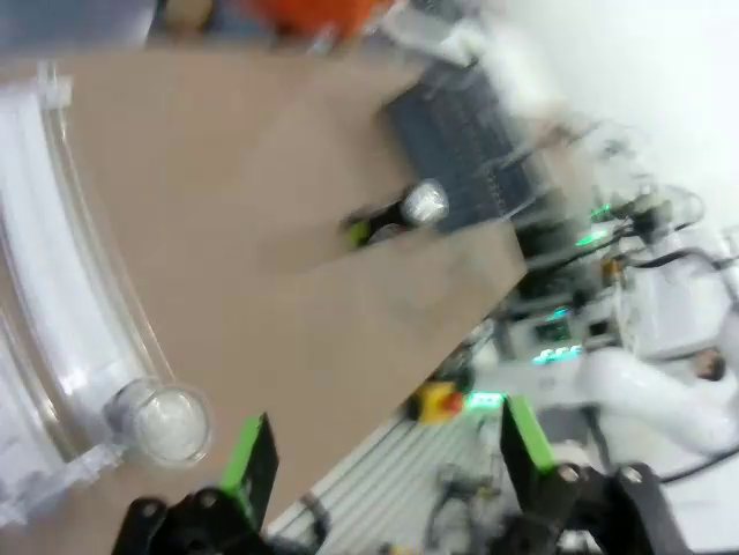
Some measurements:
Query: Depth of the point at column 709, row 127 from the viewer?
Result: 2.600 metres or so.
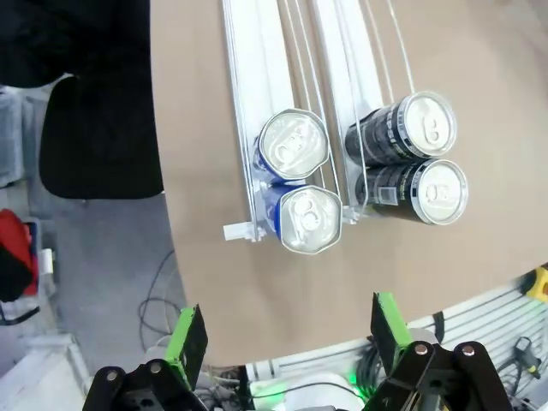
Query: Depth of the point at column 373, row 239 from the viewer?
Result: 0.382 metres or so.
